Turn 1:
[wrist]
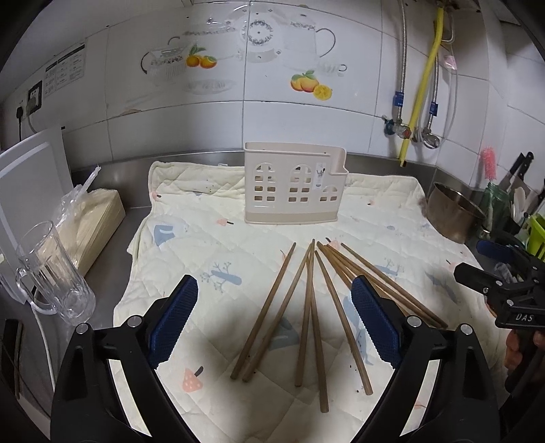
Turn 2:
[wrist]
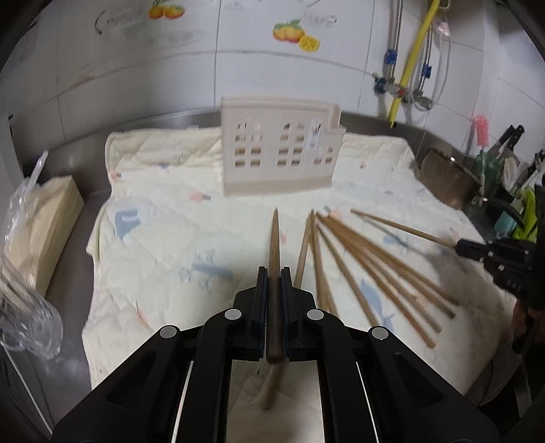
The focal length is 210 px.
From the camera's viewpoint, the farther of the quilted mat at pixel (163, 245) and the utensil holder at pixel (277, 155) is the utensil holder.
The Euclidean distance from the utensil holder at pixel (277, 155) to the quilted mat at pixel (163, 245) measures 19.8 cm.
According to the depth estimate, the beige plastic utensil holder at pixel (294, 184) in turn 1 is 36.2 cm from the camera.
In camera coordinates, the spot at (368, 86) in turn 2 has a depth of 39.4 cm.
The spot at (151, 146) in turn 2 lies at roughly 29.3 cm from the camera.
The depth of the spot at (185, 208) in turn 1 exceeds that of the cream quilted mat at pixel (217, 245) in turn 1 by 6.6 cm.
